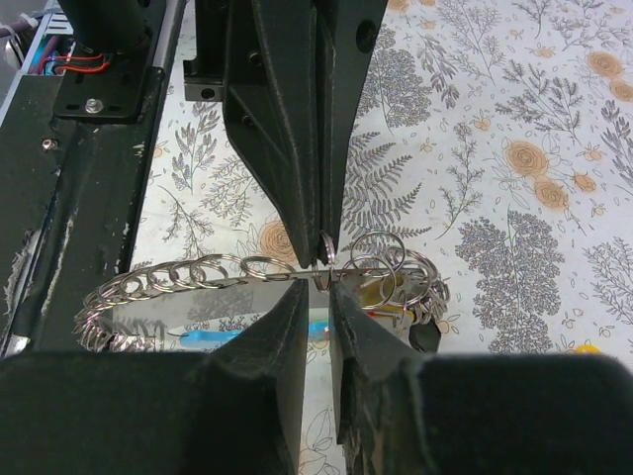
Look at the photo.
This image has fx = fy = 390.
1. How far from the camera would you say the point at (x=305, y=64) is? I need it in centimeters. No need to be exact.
12 cm
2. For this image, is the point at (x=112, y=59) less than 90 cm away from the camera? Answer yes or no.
yes
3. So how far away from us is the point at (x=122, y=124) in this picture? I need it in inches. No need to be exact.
13 in
